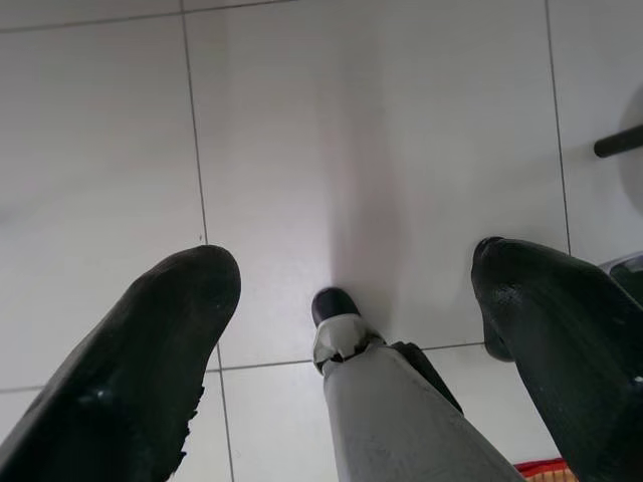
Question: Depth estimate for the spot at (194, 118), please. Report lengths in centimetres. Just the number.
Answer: 64.6

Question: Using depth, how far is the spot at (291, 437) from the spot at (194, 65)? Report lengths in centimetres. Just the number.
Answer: 61.0

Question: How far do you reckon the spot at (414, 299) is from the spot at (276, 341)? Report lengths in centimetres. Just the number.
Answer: 22.5

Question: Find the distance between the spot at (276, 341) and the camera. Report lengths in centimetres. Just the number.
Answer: 64.0

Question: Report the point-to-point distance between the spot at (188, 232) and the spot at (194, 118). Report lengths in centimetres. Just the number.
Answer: 18.0

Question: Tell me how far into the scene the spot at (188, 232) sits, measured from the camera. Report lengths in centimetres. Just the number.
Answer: 64.1

